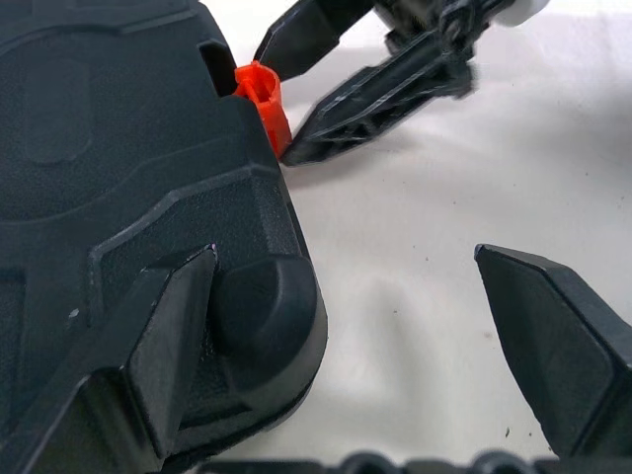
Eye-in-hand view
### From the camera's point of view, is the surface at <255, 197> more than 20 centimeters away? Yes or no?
no

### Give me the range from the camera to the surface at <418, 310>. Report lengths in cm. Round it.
about 15 centimeters

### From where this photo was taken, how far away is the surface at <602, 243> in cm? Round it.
about 16 centimeters

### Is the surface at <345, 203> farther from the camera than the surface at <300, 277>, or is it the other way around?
the surface at <345, 203>

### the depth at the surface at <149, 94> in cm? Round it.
about 14 centimeters

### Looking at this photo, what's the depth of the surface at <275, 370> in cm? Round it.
about 9 centimeters

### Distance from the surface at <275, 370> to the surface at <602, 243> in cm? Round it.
about 15 centimeters

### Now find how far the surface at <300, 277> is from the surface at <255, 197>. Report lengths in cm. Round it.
about 3 centimeters

